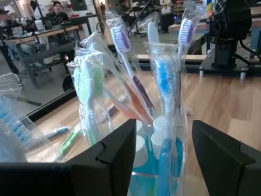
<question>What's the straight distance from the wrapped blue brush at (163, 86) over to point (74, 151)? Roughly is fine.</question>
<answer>about 24 centimetres</answer>
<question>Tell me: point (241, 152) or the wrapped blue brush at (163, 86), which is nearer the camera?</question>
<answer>point (241, 152)</answer>
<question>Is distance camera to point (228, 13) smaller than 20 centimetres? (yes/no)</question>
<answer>no</answer>
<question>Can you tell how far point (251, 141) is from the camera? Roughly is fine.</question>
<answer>about 25 centimetres</answer>
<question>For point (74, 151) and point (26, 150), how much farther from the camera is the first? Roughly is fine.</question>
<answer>about 23 centimetres</answer>
